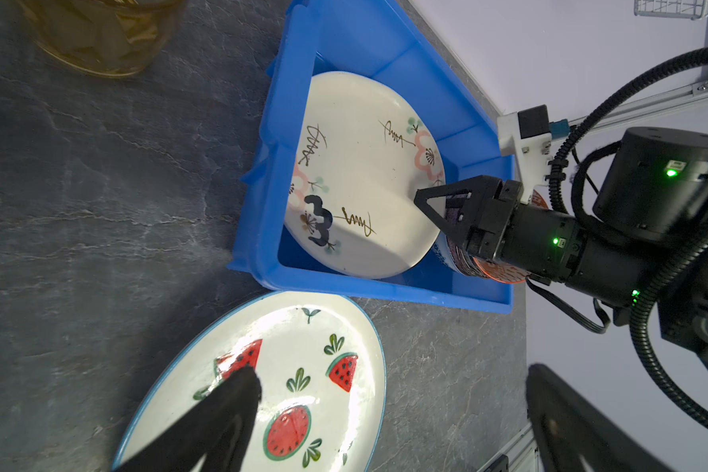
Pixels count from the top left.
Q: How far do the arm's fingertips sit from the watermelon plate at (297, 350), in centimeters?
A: About 16.0 centimeters straight-line.
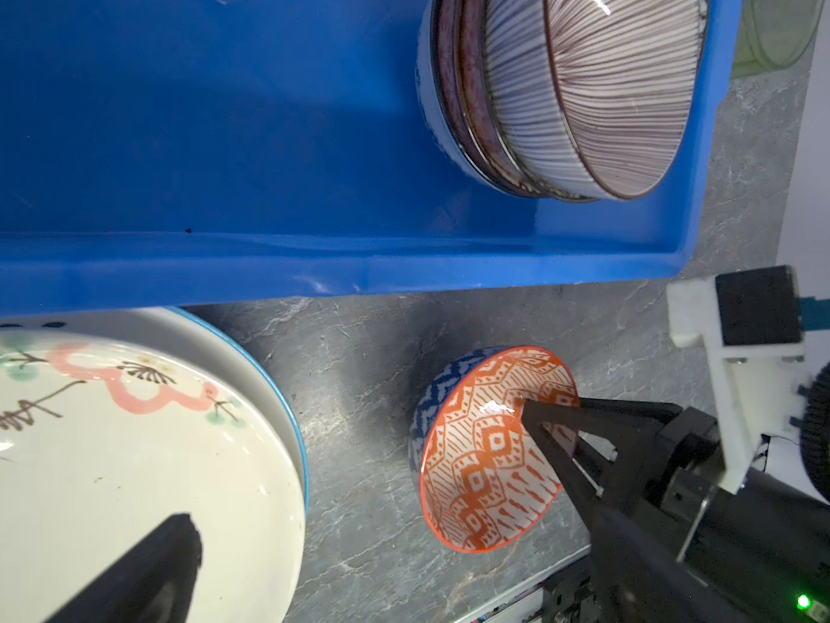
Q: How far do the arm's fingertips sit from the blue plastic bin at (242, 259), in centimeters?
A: About 7.6 centimeters straight-line.
